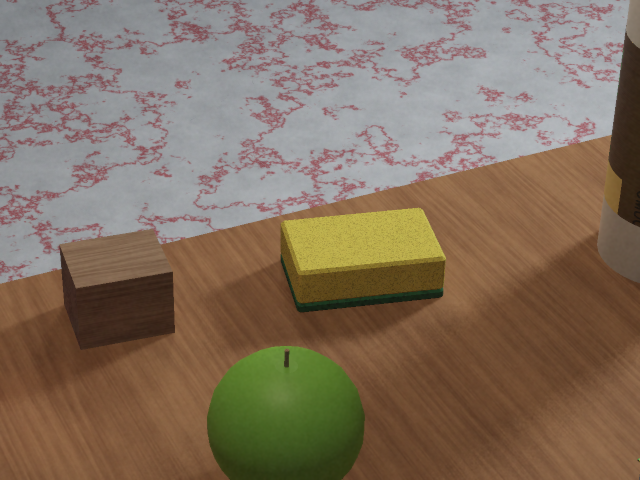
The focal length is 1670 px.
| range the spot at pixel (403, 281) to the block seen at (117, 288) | 176 mm |
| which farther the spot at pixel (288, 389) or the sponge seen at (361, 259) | the sponge seen at (361, 259) |
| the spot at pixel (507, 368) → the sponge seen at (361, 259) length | 112 mm |
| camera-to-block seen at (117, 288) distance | 965 mm |
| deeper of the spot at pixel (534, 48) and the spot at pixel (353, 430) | the spot at pixel (534, 48) |
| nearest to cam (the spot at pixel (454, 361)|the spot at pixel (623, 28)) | the spot at pixel (454, 361) |
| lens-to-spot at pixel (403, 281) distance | 1017 mm |
